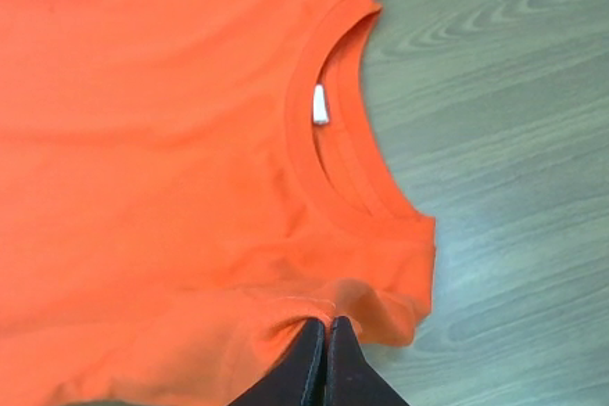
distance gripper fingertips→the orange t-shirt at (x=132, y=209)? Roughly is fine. About 12 in.
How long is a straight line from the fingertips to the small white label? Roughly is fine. Looks like 11 in.
